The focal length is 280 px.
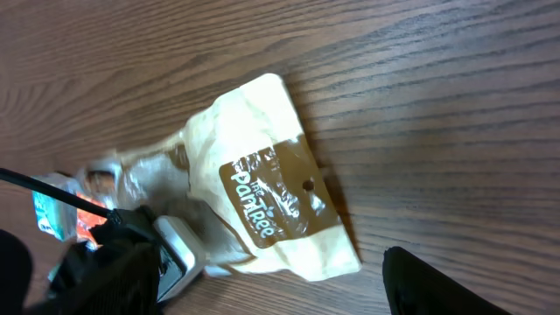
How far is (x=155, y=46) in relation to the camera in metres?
0.249

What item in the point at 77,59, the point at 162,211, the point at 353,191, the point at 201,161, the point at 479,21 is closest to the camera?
the point at 479,21

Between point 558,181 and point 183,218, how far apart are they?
0.851 ft

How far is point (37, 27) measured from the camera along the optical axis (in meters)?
0.318

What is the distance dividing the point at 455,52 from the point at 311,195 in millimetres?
122

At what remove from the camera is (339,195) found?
205 millimetres

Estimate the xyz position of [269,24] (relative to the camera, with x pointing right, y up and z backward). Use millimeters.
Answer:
(-6, 93, -201)

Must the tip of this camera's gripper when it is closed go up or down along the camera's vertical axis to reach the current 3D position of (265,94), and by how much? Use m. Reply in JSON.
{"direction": "up", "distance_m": 0.078}

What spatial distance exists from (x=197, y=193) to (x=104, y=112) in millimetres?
150

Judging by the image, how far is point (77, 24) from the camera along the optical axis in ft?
0.944

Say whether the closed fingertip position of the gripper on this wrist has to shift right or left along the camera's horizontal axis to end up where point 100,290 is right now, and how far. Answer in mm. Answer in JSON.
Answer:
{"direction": "left", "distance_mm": 40}

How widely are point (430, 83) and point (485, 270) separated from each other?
0.121 metres

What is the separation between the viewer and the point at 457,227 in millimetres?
176

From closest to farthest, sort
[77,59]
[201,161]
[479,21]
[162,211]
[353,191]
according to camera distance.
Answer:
[479,21] → [353,191] → [201,161] → [162,211] → [77,59]

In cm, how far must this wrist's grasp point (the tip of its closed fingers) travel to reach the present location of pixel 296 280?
15.9

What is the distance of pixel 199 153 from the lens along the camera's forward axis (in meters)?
0.231

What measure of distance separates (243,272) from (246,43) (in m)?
0.196

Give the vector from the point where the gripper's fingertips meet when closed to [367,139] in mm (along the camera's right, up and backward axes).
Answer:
(60, 46, -94)

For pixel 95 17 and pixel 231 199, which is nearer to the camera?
pixel 231 199

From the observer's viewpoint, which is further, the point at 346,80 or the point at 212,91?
the point at 212,91

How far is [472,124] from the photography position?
0.530 feet

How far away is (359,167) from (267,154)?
0.064 meters

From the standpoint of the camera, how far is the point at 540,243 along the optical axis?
16.0 centimetres

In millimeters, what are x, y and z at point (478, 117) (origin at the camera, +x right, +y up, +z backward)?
(114, 22, -160)

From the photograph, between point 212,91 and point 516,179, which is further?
point 212,91

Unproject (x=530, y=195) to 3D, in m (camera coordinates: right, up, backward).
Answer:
(0.142, -0.022, -0.157)

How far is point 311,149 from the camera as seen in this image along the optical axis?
0.207m
